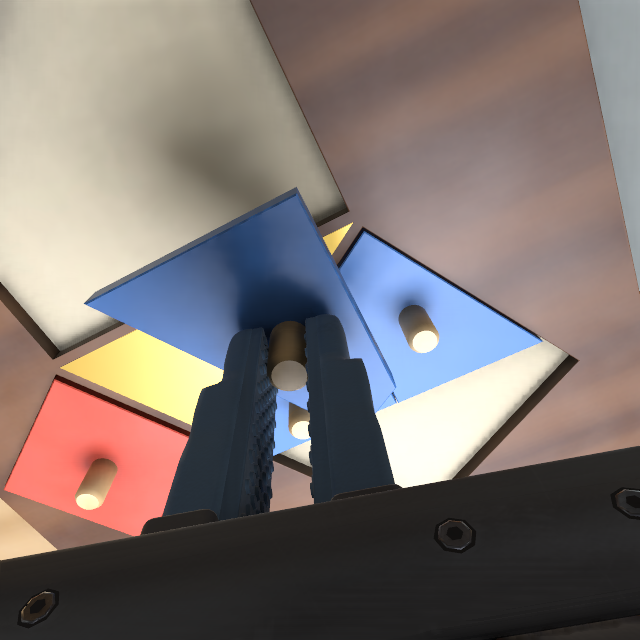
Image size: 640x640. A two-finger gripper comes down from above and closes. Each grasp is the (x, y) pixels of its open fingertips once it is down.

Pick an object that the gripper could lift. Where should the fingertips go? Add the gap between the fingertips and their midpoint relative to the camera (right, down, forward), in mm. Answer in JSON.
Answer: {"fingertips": [[44, 455], [157, 488]], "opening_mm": 56, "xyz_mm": [-109, 76, 241]}

